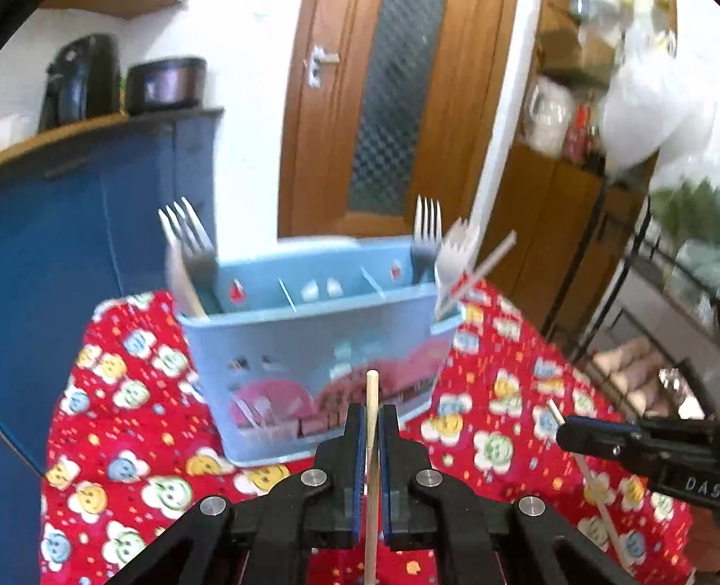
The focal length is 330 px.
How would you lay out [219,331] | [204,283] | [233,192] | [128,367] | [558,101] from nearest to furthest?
[219,331] → [204,283] → [128,367] → [558,101] → [233,192]

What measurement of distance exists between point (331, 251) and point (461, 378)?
0.653ft

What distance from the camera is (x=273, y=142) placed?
48.58 inches

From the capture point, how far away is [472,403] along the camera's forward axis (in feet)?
0.960

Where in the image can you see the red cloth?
(493,389)

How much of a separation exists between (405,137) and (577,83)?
2.503ft

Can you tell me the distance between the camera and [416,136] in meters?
1.258

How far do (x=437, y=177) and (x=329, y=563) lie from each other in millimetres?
1430

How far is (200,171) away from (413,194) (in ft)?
2.945

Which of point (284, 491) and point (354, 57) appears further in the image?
point (354, 57)

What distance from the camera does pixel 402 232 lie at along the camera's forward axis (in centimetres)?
148.3

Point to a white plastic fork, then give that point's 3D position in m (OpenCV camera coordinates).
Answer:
(459,254), at (0.075, -0.030, 0.242)

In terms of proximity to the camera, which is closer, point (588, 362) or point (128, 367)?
point (128, 367)

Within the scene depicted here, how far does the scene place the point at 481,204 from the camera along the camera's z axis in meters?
1.422

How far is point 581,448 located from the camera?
13.5 cm

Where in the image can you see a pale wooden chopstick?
(371,521)

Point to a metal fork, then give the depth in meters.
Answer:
(427, 230), 0.254 meters

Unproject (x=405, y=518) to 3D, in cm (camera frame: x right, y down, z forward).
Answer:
(1.0, 4.9, 5.9)

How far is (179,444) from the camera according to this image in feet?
0.717

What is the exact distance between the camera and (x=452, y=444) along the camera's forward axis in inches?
9.37

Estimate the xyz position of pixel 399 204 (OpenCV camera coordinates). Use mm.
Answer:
(172, -397, 1419)
